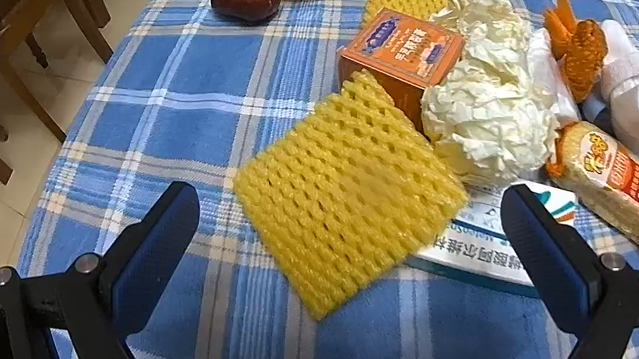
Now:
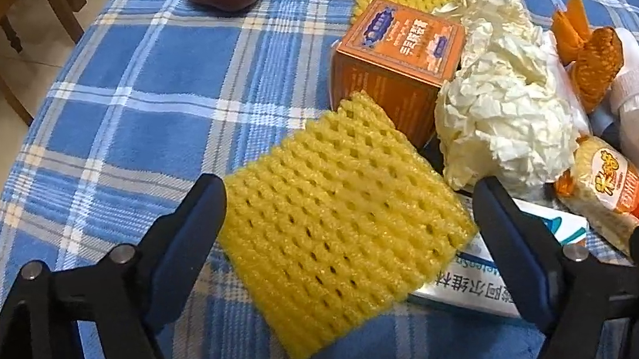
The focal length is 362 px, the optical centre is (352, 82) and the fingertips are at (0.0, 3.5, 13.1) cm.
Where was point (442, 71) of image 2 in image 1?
[431, 76]
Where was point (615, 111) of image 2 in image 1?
[606, 97]
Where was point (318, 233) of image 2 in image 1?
[328, 205]
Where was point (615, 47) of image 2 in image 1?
[597, 38]
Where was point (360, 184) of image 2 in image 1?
[363, 160]
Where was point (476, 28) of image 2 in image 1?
[474, 30]
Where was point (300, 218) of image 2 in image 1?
[312, 193]
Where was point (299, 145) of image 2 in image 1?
[309, 127]
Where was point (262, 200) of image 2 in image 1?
[280, 179]
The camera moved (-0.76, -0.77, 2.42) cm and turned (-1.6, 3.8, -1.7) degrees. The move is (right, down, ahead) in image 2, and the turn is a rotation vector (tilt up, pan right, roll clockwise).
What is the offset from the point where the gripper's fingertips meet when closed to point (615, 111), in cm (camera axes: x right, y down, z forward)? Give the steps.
Match in image 1: (606, 97)
Lens distortion: too large to triangulate
Depth by eye ≈ 16.0 cm
Right of the camera ≈ 14.5 cm
Down from the camera ≈ 1.6 cm
From the fingertips = (right, down, depth) - fingertips = (14.5, 1.6, 16.0) - (0.0, 3.5, 13.1) = (14.5, -1.9, 2.9) cm
Would the fingertips close on that exact spot? no
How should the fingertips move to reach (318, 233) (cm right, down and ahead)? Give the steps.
Match in image 1: (328, 205)
Lens distortion: too large to triangulate
Depth by eye ≈ 11.5 cm
Right of the camera ≈ -1.1 cm
Down from the camera ≈ 5.1 cm
From the fingertips = (right, down, depth) - fingertips = (-1.1, 5.1, 11.5) - (0.0, 3.5, 13.1) = (-1.1, 1.6, -1.6) cm
Would the fingertips close on that exact spot? maybe
